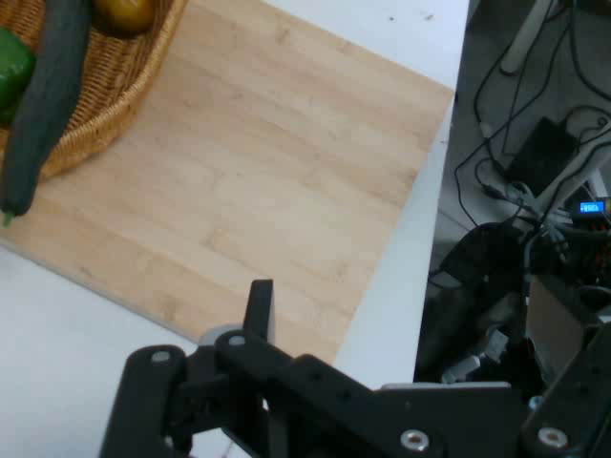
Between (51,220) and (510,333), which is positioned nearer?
(51,220)

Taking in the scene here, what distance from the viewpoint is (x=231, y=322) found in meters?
0.46

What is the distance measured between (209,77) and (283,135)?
96 mm

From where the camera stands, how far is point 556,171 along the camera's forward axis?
1.33 m

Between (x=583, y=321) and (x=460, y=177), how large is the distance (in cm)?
123.3

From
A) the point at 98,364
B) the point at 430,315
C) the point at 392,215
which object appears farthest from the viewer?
the point at 430,315

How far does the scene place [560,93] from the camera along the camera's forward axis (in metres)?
1.50

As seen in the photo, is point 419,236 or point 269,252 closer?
point 269,252

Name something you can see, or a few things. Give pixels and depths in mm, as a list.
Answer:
- cucumber (43,105): 404 mm
- board (258,181): 525 mm

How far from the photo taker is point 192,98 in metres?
0.56

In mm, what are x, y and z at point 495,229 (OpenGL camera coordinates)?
(345, -2, -1055)

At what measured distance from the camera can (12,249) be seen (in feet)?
1.51

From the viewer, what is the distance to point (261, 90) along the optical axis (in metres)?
0.57

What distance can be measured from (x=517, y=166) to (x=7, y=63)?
1.12 metres

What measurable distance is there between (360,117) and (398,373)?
25.5 centimetres

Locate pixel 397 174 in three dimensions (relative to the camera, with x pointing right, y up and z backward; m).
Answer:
(0.088, 0.052, -0.556)

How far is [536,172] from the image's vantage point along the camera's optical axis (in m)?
1.32

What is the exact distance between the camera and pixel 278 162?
1.765 ft
